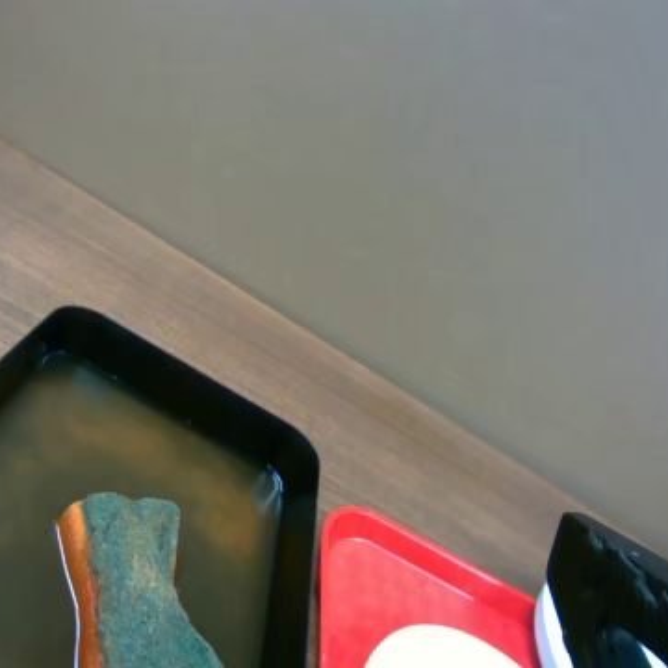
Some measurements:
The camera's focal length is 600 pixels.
[request] Sliding the camera sideways to get the tray at column 91, row 416 out of the shot quickest, which way should it move, right or left?
[reply] right
[request] In the camera image, if the gripper moves a little to the left, is it moving toward or away from the sponge at column 115, row 531?
[reply] toward
